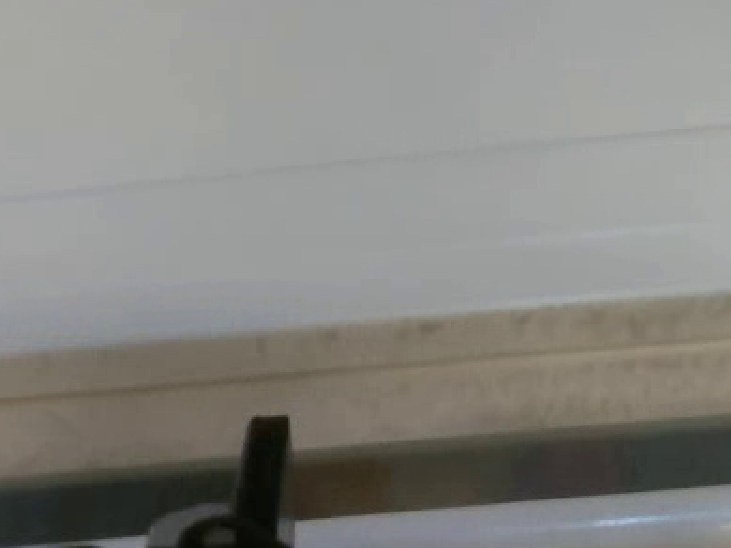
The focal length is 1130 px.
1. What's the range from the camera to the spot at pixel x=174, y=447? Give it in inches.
11 in
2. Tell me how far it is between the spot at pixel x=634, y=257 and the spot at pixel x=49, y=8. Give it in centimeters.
20 cm
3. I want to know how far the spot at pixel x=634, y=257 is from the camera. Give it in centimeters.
27 cm
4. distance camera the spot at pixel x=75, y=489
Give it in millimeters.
297 mm
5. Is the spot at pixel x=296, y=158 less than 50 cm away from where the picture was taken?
yes
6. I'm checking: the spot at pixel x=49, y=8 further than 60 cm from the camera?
no
